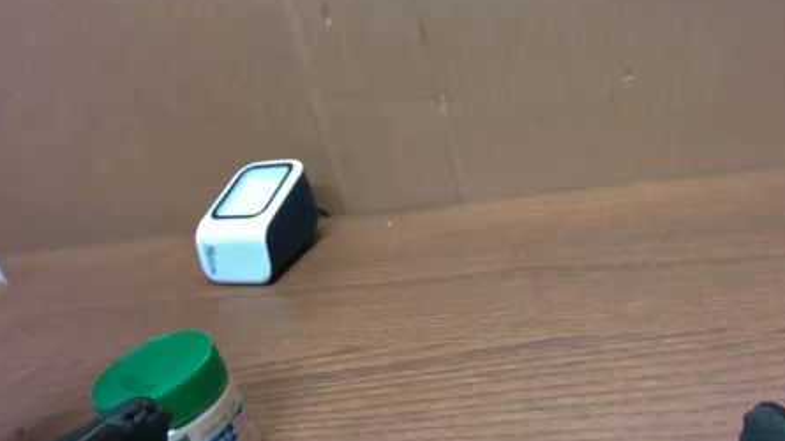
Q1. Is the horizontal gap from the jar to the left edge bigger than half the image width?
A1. no

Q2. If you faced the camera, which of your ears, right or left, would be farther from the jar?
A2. left

